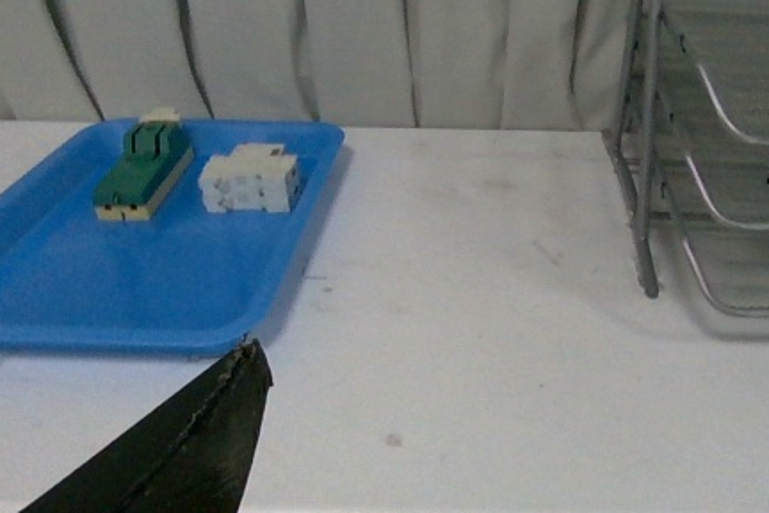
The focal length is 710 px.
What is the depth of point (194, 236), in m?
0.60
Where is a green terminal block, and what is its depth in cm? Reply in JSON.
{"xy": [141, 166], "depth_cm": 63.6}
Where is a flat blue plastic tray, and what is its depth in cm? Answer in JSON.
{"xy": [38, 282], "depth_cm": 54.2}
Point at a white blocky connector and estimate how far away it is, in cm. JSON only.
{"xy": [251, 177], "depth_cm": 61.4}
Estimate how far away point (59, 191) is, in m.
0.64
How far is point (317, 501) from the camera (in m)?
0.38
